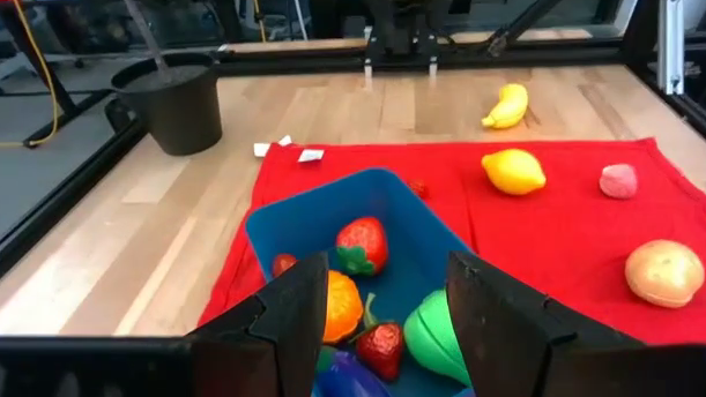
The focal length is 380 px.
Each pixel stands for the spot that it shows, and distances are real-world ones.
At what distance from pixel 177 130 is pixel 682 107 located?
637 millimetres

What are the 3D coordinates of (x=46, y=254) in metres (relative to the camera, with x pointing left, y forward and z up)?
(0.303, 0.367, -0.056)

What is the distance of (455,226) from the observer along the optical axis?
1.136 feet

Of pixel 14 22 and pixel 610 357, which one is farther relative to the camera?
pixel 14 22

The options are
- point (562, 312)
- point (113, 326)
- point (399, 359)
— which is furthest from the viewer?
point (113, 326)

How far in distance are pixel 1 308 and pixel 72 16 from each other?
13.732ft

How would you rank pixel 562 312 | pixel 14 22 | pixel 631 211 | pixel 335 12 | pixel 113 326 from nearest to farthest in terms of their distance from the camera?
pixel 562 312, pixel 113 326, pixel 631 211, pixel 335 12, pixel 14 22

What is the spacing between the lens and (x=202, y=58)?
491mm

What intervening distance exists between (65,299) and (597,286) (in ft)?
1.449

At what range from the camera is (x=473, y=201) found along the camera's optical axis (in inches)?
14.60

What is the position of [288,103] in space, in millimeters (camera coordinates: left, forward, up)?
(100, 580, 147)

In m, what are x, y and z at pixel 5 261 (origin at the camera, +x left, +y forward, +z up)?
(0.333, 0.355, -0.060)

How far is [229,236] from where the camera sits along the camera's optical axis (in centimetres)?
36.6

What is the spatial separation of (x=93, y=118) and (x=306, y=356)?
3.130 metres

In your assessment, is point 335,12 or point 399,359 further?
point 335,12

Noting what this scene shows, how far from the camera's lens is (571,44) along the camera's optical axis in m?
0.624

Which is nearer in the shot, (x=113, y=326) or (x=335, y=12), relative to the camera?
(x=113, y=326)

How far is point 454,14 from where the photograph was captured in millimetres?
845

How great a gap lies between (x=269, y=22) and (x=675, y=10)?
94.78 inches

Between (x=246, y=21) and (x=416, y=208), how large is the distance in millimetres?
2594

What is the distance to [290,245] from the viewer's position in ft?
1.037

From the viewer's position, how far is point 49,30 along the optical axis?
3.419 meters

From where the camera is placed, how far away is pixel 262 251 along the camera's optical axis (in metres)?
0.292
